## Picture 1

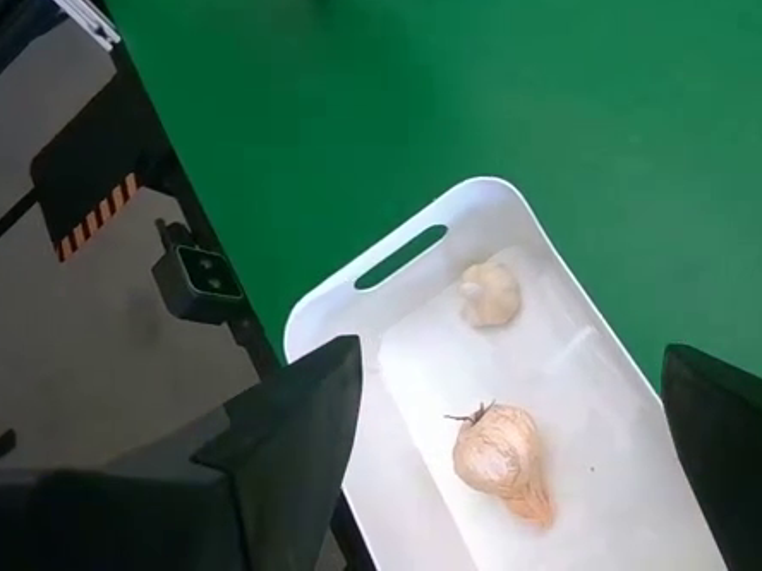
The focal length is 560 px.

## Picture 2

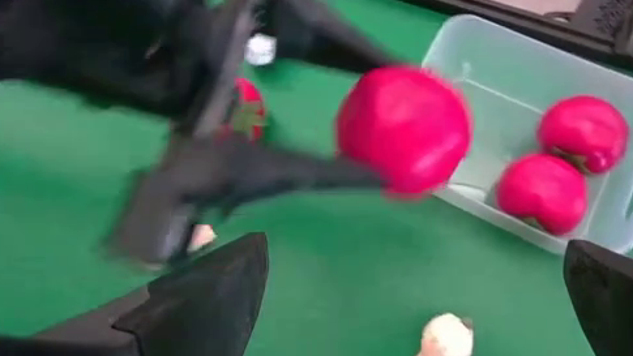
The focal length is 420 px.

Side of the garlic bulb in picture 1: right.
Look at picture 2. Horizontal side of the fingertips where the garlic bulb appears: right
